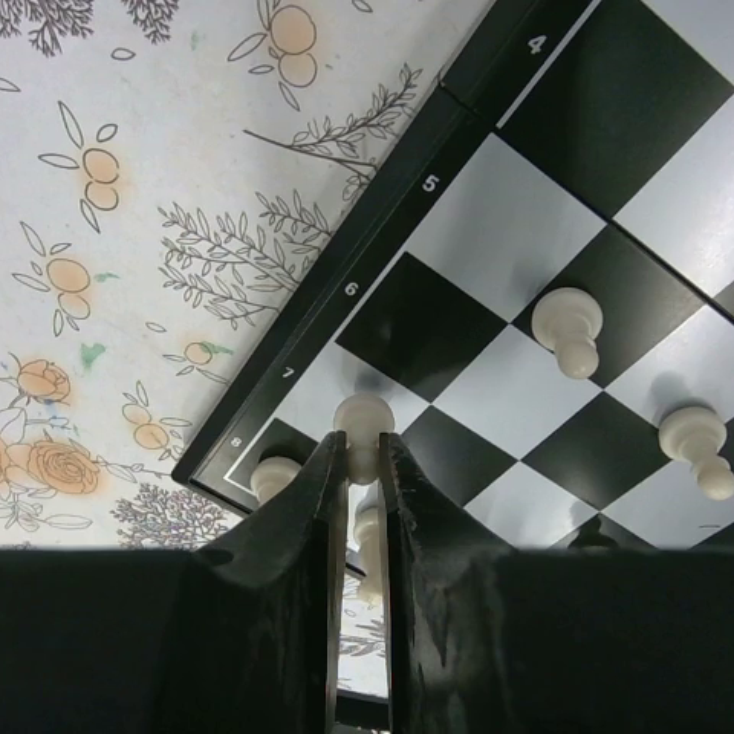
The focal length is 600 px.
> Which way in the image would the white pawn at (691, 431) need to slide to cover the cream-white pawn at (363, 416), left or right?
left
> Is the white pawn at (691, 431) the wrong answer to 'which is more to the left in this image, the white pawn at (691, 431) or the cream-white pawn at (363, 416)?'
yes
